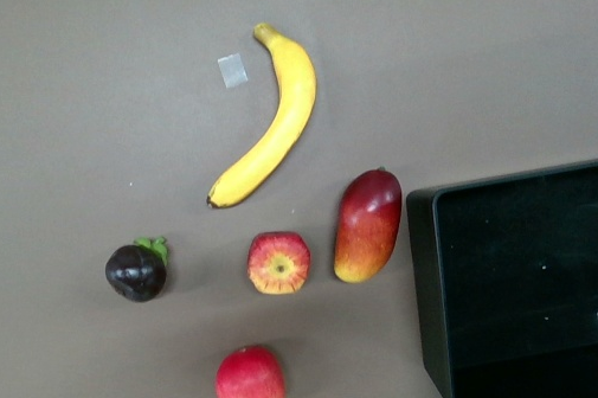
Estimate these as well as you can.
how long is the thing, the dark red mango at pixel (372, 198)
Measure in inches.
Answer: 4.6in
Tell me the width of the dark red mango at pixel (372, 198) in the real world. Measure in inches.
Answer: 2.4in
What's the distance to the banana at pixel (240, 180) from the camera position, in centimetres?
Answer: 46.2cm
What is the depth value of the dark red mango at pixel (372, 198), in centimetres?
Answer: 45.2cm
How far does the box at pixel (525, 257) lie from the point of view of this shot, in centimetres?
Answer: 52.2cm
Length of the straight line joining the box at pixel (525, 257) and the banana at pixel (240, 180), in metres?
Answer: 0.337m
